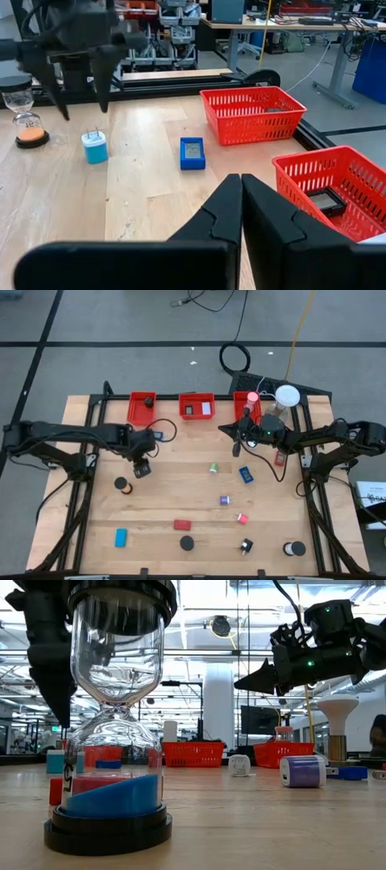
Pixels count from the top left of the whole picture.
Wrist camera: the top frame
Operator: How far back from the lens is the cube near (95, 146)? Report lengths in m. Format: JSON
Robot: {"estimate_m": 0.383}
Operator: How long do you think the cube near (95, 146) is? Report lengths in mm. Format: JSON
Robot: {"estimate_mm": 45}
